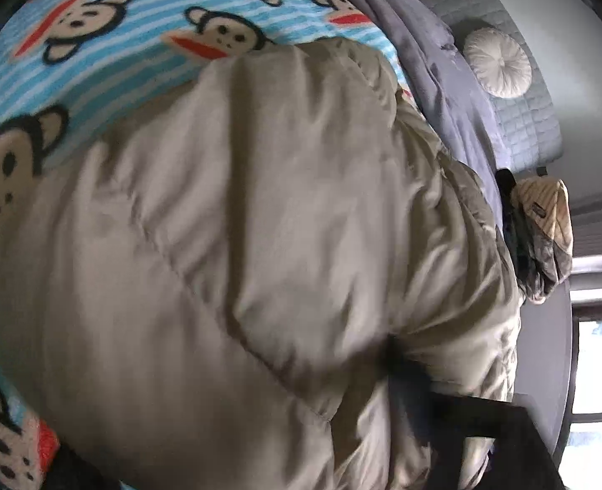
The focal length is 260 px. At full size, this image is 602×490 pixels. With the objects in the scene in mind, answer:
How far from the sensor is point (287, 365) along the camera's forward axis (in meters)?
0.08

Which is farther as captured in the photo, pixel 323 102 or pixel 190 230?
pixel 323 102

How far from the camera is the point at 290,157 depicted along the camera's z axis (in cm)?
8.6

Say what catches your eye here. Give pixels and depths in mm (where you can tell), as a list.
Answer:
- grey headboard (521,121)
- round white cushion (499,67)
- window (601,360)
- beige quilted puffer jacket (258,255): 76 mm
- blue striped monkey-print blanket (91,38)

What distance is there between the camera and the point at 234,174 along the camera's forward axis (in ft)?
0.26

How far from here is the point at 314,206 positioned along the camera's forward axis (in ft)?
0.29

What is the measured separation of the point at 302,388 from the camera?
7.8cm

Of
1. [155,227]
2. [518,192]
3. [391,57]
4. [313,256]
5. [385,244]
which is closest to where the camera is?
[155,227]

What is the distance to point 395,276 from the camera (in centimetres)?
10.9

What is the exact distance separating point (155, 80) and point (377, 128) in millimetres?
114

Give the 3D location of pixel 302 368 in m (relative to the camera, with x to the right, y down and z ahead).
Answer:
(0.001, 0.041, 0.080)

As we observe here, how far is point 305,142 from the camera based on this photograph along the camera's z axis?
0.09 m

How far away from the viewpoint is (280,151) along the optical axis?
84 millimetres

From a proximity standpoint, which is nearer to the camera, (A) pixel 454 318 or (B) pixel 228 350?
(B) pixel 228 350

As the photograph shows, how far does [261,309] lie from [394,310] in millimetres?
62

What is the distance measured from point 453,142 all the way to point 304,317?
15.33 inches

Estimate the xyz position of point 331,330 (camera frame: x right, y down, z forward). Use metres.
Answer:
(0.011, 0.031, 0.088)

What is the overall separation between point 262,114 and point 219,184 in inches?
1.20
